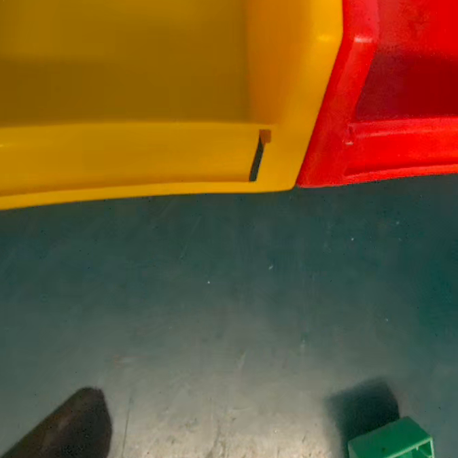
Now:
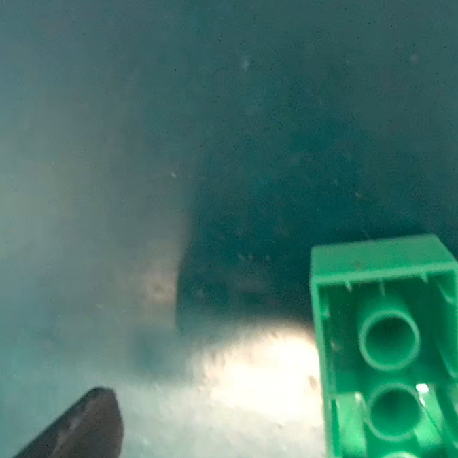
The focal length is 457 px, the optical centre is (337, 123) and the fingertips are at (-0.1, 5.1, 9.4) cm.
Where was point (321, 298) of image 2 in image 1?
out of view
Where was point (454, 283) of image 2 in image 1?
[430, 447]
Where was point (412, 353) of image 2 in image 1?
out of view
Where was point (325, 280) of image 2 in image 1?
out of view
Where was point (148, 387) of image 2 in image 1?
out of view
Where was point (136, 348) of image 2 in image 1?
out of view
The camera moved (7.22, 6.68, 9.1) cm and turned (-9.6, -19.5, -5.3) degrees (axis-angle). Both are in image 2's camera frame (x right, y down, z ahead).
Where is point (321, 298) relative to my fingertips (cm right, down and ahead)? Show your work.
Match in image 1: out of view, so can't triangulate
Estimated depth ≈ 10.1 cm
Right of the camera ≈ -0.4 cm
Down from the camera ≈ 3.6 cm
Offset = (right, down, depth) - fingertips = (-0.4, 3.6, 10.1) - (-0.1, 5.1, 9.4) = (-0.3, -1.5, 0.7) cm
Between the fingers? maybe
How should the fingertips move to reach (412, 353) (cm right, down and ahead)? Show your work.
Match in image 1: out of view, so can't triangulate
Estimated depth ≈ 10.0 cm
Right of the camera ≈ 1.7 cm
Down from the camera ≈ 4.7 cm
Offset = (right, down, depth) - fingertips = (1.7, 4.7, 10.0) - (-0.1, 5.1, 9.4) = (1.8, -0.4, 0.6) cm
Between the fingers? maybe
